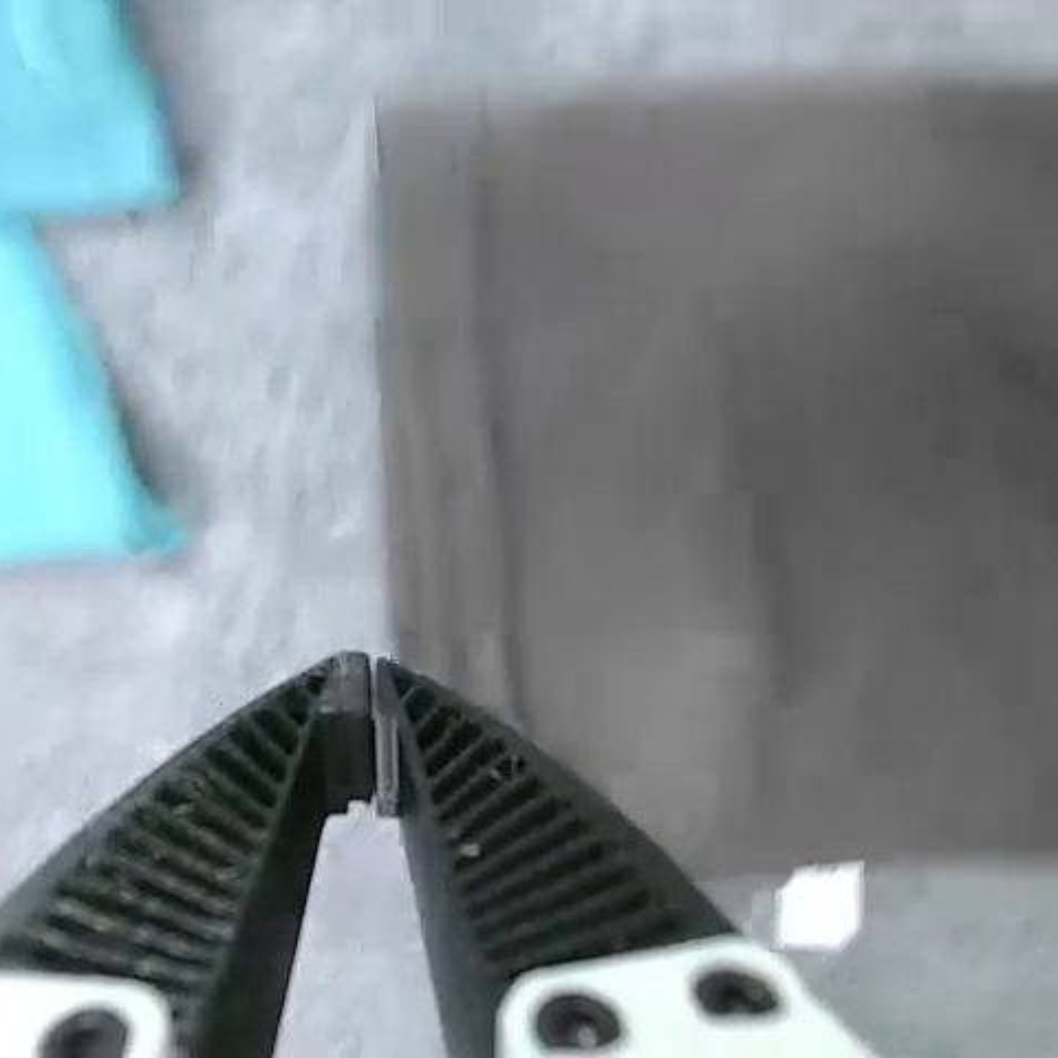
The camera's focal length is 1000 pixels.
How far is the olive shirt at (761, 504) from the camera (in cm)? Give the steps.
Physical span ≈ 16.2 cm
Opposite edges: (757, 86), (766, 875)
Apparent span = √((766 − 757)² + (875 − 86)²) = 789 px
Depth = focal length × physical span / apparent span = 1000 × 16.2 / 789 = 20.5 cm
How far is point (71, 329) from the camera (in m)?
0.203
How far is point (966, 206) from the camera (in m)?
0.197
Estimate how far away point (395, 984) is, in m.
0.222
